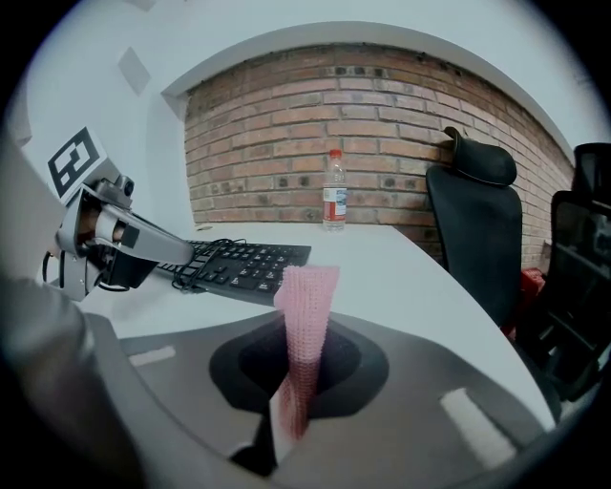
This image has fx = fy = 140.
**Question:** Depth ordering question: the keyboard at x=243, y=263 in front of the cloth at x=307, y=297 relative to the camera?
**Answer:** no

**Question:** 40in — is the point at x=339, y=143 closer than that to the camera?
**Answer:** yes

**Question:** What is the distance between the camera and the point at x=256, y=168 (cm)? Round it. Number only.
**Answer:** 50

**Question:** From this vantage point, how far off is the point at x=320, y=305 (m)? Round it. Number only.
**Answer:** 0.07

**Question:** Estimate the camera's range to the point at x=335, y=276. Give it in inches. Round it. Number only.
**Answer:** 3

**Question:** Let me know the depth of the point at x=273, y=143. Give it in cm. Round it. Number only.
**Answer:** 46

